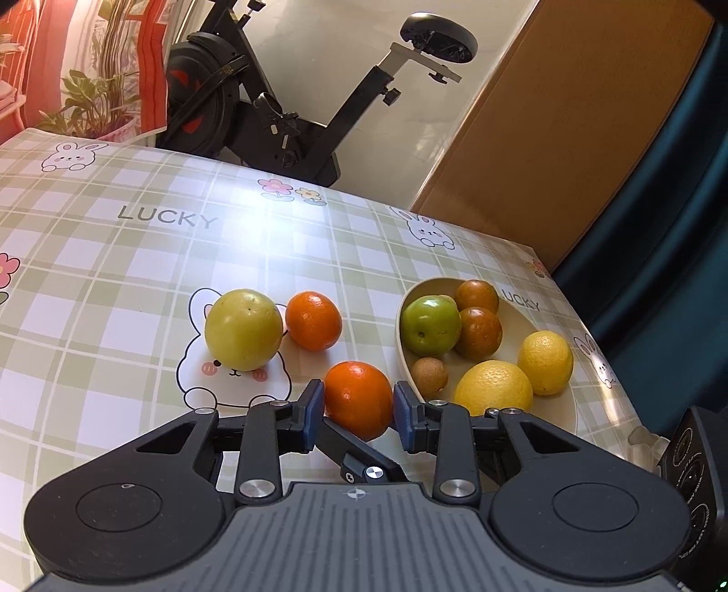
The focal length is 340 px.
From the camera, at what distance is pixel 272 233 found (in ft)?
0.99

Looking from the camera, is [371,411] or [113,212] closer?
[371,411]

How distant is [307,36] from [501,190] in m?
0.99

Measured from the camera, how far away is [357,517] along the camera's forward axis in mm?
55

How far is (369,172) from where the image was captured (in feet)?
4.29

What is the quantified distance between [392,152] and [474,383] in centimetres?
123.0

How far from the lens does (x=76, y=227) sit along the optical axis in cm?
20.5

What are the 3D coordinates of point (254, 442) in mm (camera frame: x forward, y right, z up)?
(79, -26, -34)

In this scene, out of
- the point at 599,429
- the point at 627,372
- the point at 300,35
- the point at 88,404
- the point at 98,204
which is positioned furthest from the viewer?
the point at 300,35

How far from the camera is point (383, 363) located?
0.819 ft

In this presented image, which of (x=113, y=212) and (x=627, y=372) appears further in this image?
(x=627, y=372)

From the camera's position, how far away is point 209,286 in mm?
230

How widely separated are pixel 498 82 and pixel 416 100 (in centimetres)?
73.9

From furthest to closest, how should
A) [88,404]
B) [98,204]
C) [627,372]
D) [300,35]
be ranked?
[300,35]
[627,372]
[98,204]
[88,404]

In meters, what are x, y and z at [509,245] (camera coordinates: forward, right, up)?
(0.562, 0.272, 0.109)

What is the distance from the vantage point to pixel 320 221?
350 millimetres

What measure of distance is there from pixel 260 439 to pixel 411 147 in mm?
1343

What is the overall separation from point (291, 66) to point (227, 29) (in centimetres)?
35.7

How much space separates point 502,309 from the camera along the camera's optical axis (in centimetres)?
33.0

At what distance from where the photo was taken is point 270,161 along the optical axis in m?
1.01

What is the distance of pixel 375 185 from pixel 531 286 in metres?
1.01

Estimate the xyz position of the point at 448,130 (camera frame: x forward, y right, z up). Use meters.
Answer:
(1.139, 0.346, 0.667)

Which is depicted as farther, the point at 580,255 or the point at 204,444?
the point at 580,255
